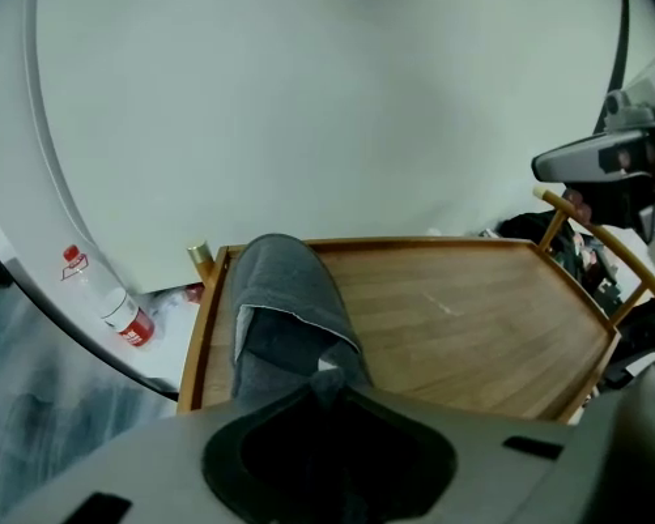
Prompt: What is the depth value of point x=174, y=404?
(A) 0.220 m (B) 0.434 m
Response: B

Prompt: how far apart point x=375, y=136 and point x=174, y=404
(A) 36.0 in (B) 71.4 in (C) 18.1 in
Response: A

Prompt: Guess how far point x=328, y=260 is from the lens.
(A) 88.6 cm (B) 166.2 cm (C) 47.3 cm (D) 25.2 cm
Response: D

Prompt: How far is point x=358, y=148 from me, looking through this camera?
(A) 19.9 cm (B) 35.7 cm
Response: B

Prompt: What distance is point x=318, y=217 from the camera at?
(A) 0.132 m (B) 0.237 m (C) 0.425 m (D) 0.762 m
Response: C

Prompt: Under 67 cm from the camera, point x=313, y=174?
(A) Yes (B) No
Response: A

